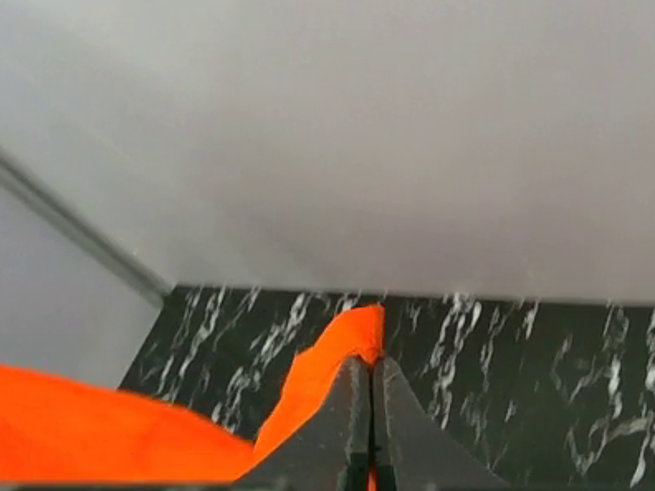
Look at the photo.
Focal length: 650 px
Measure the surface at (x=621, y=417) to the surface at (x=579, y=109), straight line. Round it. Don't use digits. Twenty-eight centimetres
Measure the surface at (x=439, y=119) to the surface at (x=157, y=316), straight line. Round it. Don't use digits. Sixty-five centimetres
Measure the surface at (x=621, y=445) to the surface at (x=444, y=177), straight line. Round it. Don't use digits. Twenty-eight centimetres
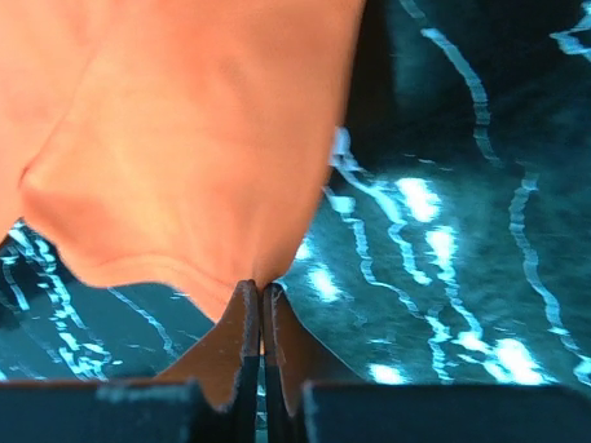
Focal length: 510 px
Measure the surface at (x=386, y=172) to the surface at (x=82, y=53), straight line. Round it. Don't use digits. Twelve centimetres
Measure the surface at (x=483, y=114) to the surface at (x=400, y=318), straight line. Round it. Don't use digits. Eight centimetres
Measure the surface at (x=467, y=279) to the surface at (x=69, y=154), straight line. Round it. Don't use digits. Sixteen centimetres
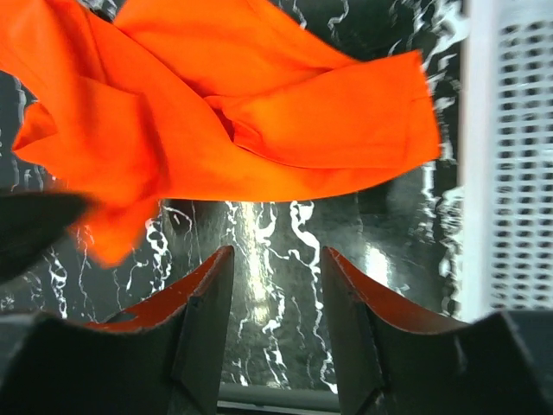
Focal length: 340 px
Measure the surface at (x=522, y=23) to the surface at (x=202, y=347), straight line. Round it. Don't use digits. Thirty-two centimetres
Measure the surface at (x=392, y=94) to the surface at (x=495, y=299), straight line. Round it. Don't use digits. Twenty centimetres
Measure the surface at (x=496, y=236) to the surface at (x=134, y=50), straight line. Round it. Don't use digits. Thirty-seven centimetres
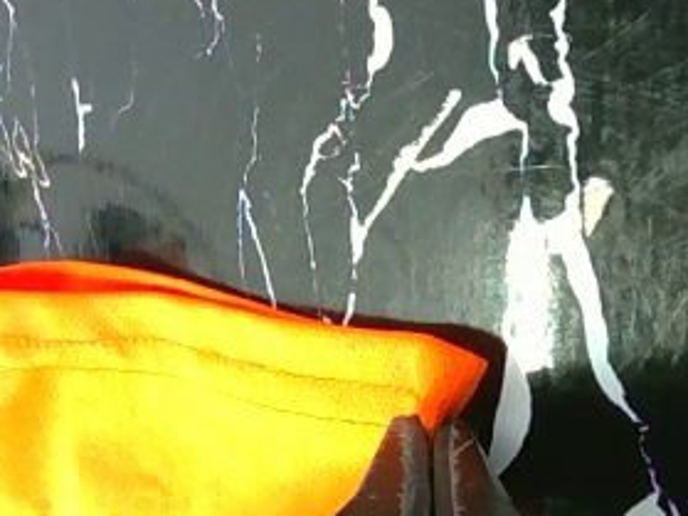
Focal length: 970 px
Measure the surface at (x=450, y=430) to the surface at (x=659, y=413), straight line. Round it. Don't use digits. Three centimetres
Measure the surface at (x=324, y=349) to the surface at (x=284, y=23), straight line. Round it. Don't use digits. Six centimetres
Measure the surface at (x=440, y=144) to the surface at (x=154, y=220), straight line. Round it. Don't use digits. Nine centimetres
